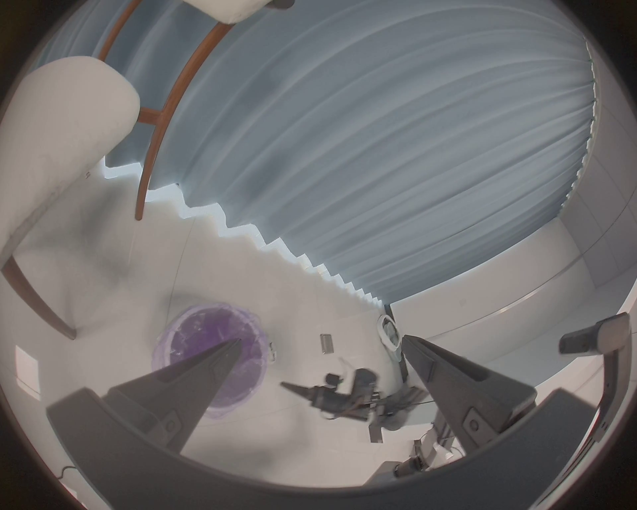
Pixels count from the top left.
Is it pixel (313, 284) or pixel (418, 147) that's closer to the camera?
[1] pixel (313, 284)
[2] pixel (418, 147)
2

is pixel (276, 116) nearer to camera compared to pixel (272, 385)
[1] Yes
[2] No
1

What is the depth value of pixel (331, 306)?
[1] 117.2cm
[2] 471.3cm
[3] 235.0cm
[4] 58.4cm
1

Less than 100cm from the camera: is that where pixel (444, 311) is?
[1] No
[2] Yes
1

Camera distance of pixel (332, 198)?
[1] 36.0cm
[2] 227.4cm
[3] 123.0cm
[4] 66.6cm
4

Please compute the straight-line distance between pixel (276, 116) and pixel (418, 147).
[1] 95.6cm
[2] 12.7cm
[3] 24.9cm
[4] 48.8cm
4

